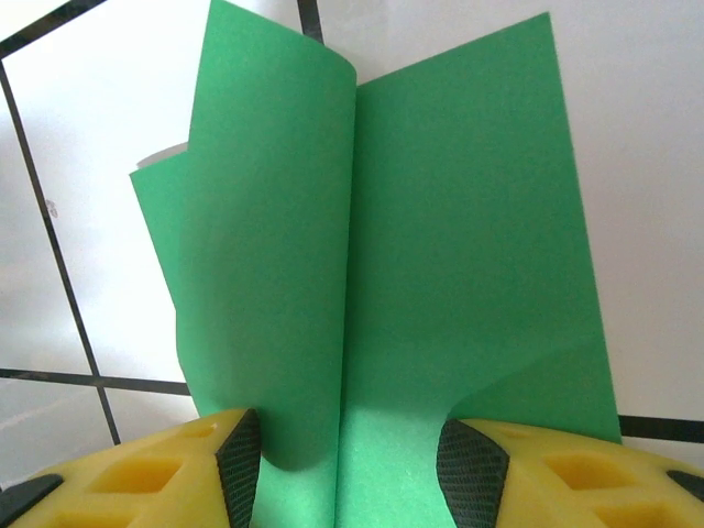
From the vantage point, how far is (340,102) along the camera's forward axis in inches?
3.09

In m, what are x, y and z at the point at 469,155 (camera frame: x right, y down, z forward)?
(0.021, -0.020, 0.076)

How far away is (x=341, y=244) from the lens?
0.085 m

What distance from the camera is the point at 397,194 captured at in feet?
0.270

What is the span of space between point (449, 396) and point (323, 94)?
0.208ft

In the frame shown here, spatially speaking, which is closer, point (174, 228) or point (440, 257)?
point (440, 257)

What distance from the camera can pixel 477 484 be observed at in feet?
0.265

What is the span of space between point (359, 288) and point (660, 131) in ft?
0.190

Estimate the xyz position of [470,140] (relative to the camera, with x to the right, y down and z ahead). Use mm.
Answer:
(21, -22, 75)

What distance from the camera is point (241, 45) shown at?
76 millimetres

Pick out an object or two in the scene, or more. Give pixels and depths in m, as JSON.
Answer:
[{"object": "paper", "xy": [451, 243], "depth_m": 0.081}]

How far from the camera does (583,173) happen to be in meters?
0.069

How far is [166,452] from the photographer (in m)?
0.071

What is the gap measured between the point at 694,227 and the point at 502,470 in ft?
0.156

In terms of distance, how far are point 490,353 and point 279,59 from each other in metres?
0.065

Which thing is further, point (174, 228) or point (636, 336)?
point (174, 228)

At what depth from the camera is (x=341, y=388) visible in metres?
0.099
